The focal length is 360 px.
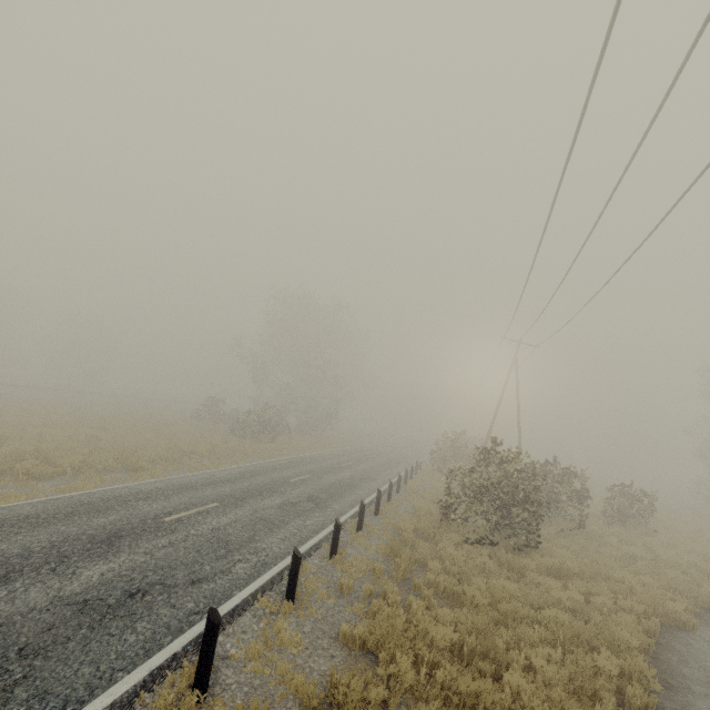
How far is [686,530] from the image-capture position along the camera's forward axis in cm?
2008

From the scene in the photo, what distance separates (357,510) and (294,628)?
7.84 meters

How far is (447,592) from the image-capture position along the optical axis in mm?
8664

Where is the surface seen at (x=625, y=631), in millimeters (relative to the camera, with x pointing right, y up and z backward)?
(5662, -5802, -7441)

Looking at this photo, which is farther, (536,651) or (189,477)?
(189,477)

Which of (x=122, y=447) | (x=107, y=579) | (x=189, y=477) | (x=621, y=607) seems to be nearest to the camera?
(x=107, y=579)

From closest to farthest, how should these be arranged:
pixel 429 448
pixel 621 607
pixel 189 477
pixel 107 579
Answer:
1. pixel 107 579
2. pixel 621 607
3. pixel 189 477
4. pixel 429 448

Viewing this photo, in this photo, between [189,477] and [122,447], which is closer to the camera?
[189,477]

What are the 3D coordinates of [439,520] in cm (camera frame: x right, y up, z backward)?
(313, -612, -1311)

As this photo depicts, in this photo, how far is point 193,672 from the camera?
4.83m

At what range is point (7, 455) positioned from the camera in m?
12.9

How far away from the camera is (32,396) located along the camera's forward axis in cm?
3353

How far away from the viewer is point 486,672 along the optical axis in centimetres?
591

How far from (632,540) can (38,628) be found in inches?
848

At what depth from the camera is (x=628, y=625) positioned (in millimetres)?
7883

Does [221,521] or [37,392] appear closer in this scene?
[221,521]

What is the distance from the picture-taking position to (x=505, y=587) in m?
9.12

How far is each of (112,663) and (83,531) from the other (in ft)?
14.8

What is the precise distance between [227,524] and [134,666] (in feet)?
17.5

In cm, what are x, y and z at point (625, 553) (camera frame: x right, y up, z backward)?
(1061, -777, -1394)

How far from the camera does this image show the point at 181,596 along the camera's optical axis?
644cm

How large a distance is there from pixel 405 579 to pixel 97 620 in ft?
21.6
